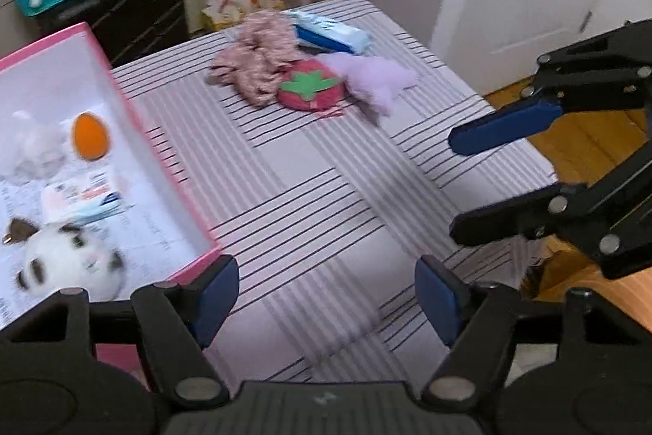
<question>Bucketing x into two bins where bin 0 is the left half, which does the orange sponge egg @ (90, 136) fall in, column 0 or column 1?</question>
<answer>column 0</answer>
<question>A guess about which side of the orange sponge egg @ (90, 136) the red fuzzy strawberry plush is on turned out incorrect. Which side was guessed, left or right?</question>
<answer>left</answer>
